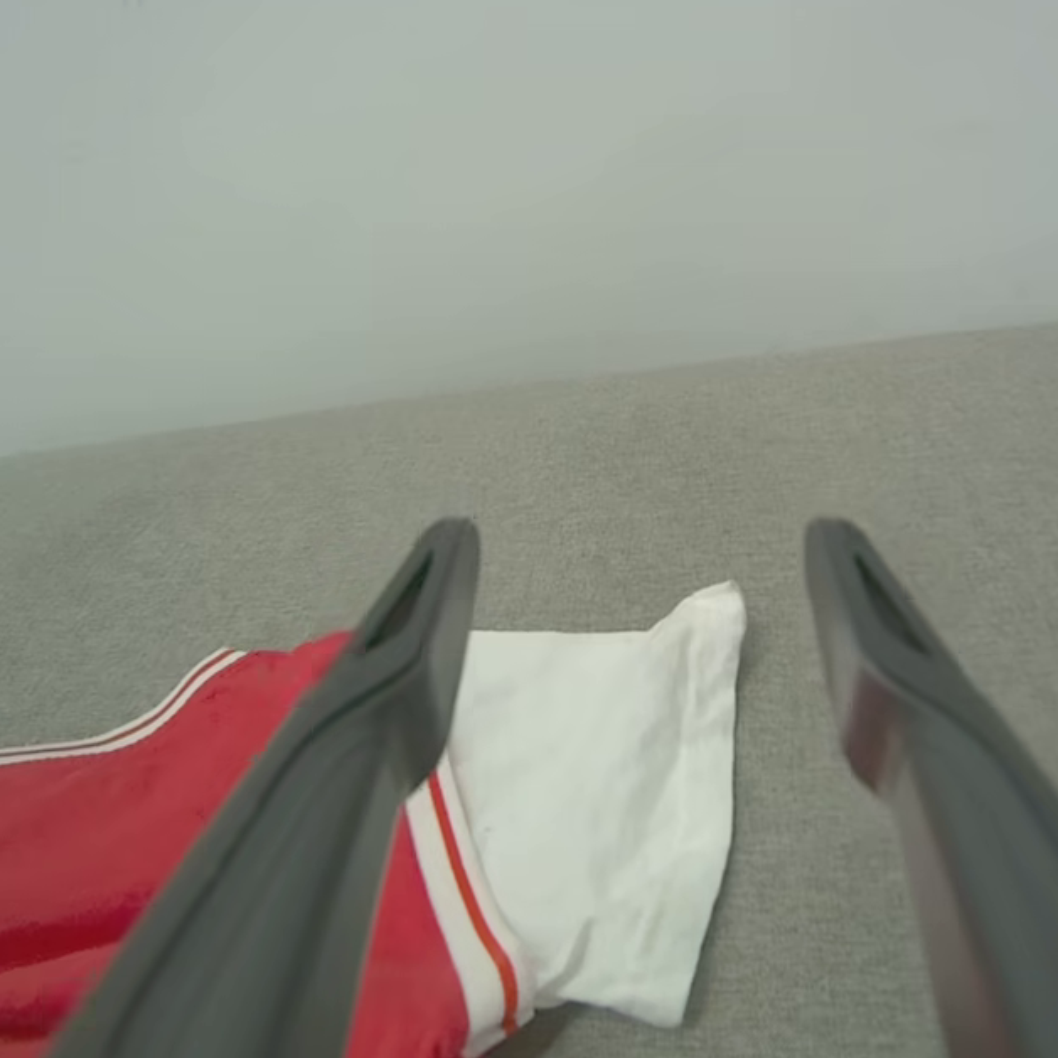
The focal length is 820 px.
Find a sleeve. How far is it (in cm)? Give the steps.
Location: (593, 792)
Opposite edges: (456, 791), (734, 811)
Size in pixels = sqrt((734 - 456)^2 + (811 - 791)^2) = 279 px
Actual size ≈ 8.9 cm
Distance from the camera = focal length * actual size / size in pixels = 820 * 8.9 / 279 = 26.2 cm
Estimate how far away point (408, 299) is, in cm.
67.1
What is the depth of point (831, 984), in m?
0.210
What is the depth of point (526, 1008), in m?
0.206
